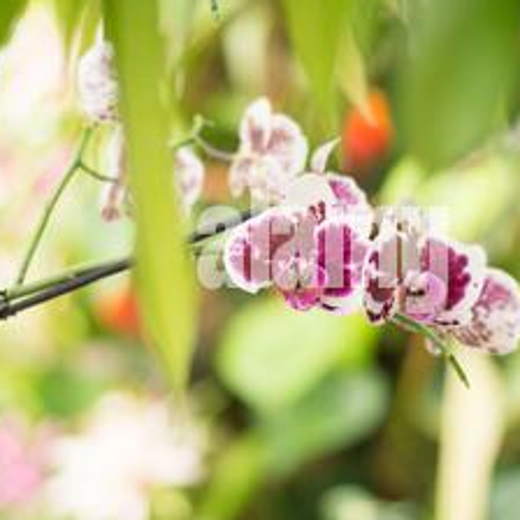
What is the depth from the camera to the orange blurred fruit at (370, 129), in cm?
300.5
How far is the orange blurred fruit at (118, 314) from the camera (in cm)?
307.3
